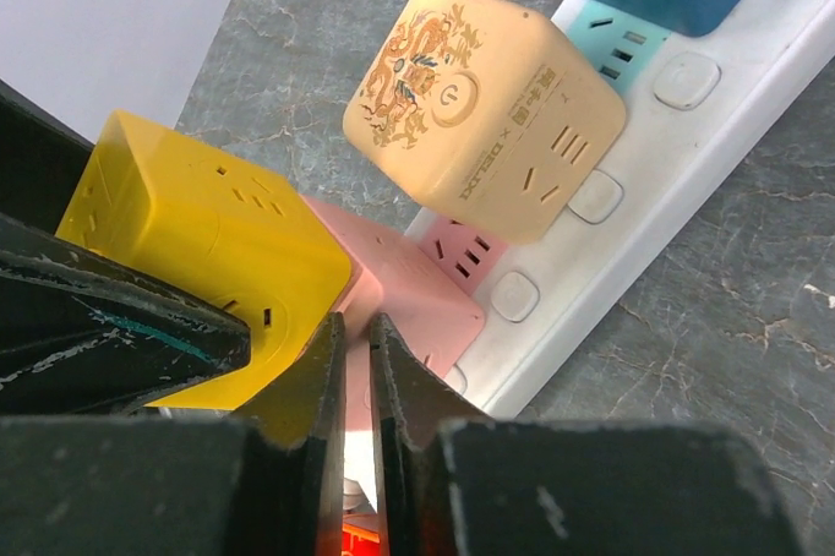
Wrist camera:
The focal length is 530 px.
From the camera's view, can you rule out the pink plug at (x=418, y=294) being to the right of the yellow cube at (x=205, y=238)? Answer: no
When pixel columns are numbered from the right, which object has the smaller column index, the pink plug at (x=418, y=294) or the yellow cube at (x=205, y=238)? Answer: the pink plug
